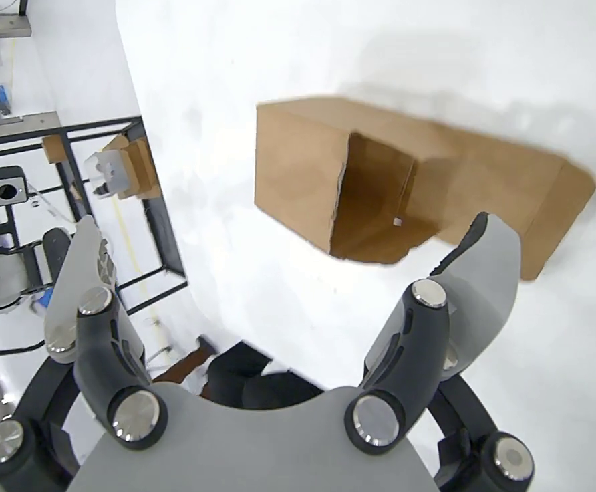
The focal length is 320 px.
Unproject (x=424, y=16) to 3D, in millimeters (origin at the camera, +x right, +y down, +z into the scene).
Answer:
(81, -146, 191)

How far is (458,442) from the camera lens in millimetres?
85

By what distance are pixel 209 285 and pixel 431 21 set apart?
1.752ft

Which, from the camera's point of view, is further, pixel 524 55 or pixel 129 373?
pixel 524 55

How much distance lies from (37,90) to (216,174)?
4.586 meters

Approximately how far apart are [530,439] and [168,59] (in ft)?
1.876

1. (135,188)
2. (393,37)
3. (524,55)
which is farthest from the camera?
(135,188)

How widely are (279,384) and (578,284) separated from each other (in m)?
0.920

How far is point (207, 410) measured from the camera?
0.207 feet

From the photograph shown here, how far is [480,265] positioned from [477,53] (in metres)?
0.161

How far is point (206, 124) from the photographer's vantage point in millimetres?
413

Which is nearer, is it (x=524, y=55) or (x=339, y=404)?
(x=339, y=404)

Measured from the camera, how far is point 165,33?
39.6 cm

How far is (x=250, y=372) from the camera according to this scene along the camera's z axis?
1098 mm

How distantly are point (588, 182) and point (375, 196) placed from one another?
131mm

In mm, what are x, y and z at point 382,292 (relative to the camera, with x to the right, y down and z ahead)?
(73, 44, 311)

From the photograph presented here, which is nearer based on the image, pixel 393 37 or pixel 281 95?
pixel 393 37

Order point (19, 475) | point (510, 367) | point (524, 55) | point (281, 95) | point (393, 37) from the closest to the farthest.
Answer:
point (19, 475)
point (524, 55)
point (393, 37)
point (510, 367)
point (281, 95)

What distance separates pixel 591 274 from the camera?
7.54 inches

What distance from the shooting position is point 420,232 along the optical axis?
0.232m

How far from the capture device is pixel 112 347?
0.247ft

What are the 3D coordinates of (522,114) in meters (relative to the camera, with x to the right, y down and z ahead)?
(0.128, -0.074, 0.182)

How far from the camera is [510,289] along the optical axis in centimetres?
9.1
